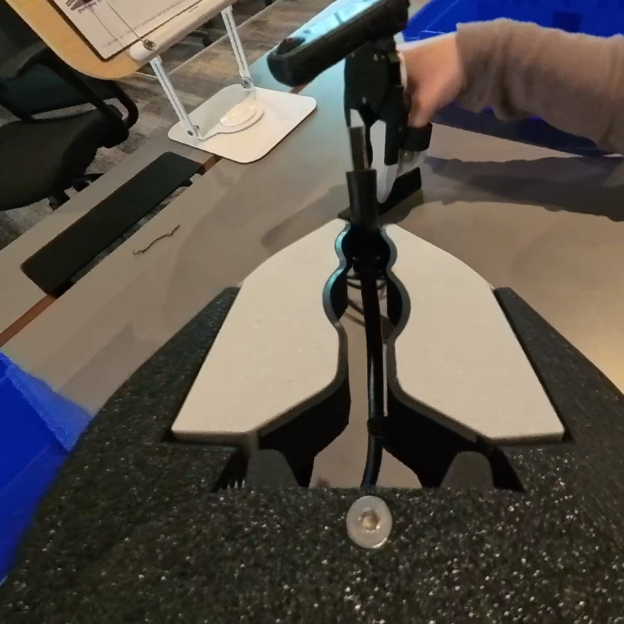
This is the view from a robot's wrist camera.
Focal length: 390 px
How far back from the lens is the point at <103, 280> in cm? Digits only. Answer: 50.6
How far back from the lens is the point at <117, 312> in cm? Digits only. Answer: 47.1
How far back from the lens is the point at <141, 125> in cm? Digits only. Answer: 225.8
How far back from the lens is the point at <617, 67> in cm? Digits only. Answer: 25.1
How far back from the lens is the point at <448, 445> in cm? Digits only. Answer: 6.8
